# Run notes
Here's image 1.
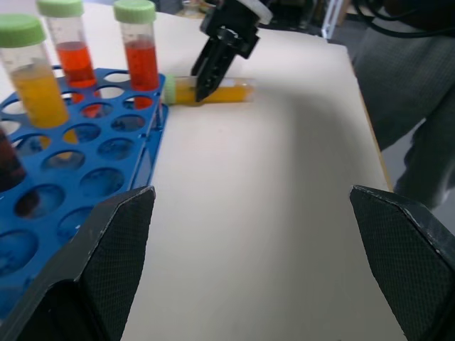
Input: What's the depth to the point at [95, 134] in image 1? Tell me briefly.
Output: Depth: 23 cm.
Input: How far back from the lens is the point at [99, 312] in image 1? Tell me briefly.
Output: Estimated at 6 cm.
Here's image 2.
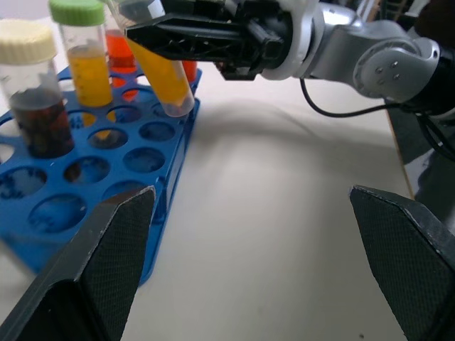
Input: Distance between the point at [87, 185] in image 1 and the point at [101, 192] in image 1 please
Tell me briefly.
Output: It comes to 1 cm.
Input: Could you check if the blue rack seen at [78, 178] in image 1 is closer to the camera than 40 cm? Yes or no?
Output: Yes
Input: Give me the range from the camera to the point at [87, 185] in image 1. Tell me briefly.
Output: It's roughly 19 cm from the lens.
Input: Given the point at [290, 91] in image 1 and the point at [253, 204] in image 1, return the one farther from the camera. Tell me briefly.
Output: The farther one is the point at [290, 91] in image 1.
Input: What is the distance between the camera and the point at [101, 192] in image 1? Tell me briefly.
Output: 19 cm, roughly.
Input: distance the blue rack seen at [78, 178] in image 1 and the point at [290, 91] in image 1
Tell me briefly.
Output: 31 cm or so.
